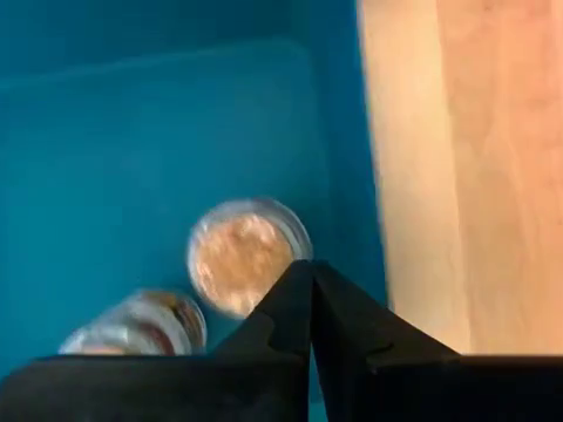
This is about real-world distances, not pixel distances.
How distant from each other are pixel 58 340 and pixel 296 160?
136 mm

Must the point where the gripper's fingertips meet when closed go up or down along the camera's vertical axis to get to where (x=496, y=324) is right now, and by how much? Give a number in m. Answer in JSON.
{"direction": "down", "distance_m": 0.028}

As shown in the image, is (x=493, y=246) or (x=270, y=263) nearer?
(x=270, y=263)

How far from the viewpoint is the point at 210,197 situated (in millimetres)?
165

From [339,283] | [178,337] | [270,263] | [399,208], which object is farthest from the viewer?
[399,208]

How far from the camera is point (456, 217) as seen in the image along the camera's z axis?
0.16 metres

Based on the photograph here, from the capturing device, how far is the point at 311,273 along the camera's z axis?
93 millimetres

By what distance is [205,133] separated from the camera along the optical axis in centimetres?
16.5

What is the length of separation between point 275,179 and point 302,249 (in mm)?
50

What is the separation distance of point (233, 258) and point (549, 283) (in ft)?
0.44

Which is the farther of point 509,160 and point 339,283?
point 509,160

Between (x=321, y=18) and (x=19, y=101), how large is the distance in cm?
14.0

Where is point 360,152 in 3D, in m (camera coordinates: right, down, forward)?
(0.033, -0.025, 0.161)

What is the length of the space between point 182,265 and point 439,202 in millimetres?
113

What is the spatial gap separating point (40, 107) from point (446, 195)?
182mm

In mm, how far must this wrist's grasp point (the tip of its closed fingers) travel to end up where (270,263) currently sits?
16

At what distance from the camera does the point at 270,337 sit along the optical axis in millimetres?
62

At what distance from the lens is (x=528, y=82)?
157 mm

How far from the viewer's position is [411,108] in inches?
6.27

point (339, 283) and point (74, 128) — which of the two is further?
point (74, 128)

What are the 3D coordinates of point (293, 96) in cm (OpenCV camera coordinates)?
(0.5, -4.9, 16.3)

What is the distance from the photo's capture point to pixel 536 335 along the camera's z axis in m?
0.16

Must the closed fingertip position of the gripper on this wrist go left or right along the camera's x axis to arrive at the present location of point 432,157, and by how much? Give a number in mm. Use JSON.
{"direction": "right", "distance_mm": 55}

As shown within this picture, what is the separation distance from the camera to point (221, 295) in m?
0.12

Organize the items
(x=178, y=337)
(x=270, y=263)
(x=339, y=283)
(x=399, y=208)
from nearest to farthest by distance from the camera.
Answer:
(x=339, y=283) < (x=270, y=263) < (x=178, y=337) < (x=399, y=208)

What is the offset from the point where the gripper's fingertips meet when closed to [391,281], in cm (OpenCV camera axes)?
(3.8, 1.0, 5.2)

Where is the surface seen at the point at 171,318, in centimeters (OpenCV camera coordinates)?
(-4.2, 4.1, 14.5)
